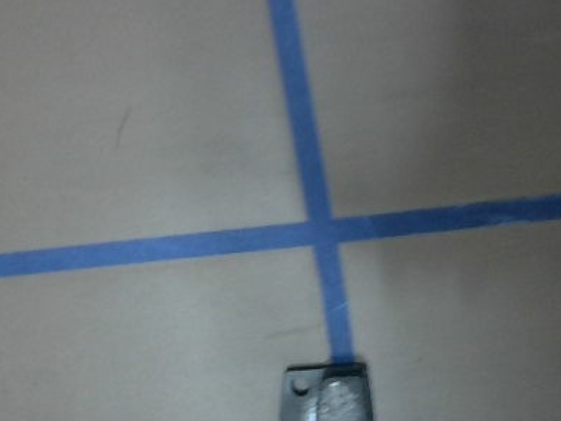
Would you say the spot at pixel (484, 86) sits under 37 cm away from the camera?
yep

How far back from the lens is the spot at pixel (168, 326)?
26.8 cm

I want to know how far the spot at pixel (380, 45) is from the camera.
23.9 cm

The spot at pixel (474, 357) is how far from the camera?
25.7 cm

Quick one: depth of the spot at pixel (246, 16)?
24.3 cm

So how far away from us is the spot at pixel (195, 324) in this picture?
26.7 cm

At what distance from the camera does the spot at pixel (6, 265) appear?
27.1 cm

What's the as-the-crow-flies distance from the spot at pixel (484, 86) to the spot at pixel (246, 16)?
8.9 cm

